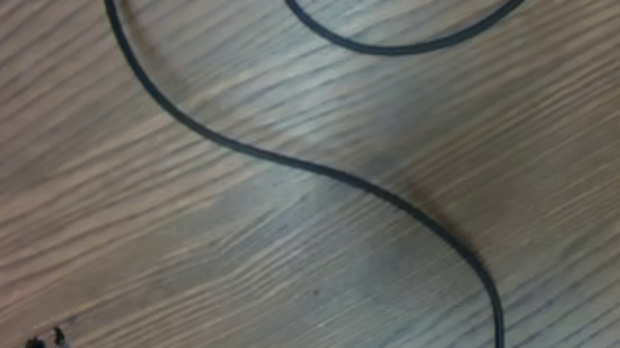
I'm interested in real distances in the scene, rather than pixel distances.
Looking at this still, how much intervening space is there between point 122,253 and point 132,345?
0.05 meters

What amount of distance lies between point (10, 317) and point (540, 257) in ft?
0.95

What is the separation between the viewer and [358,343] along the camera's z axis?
13.87 inches

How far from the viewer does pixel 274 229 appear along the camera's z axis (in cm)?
34.9

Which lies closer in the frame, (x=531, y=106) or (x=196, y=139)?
(x=531, y=106)

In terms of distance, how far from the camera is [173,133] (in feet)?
1.14

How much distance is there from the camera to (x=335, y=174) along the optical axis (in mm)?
338

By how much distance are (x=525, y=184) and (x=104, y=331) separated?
0.24 m

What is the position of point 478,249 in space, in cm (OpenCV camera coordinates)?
(9.2, 4.1, 33.8)

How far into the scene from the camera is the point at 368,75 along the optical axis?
0.33 metres

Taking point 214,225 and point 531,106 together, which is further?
point 214,225

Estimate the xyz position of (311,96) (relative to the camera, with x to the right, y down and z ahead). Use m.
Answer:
(0.002, -0.041, 0.337)

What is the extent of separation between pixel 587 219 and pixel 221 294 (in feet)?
0.67

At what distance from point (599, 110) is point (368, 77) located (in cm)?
12.5

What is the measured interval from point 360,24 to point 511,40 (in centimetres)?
8.0

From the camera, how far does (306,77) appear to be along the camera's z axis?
336mm

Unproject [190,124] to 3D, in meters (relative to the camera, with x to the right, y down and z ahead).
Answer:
(-0.058, -0.025, 0.327)

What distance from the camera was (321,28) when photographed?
33.0cm

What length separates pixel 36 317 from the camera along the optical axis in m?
0.37

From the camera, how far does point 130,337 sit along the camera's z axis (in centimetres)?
36.6
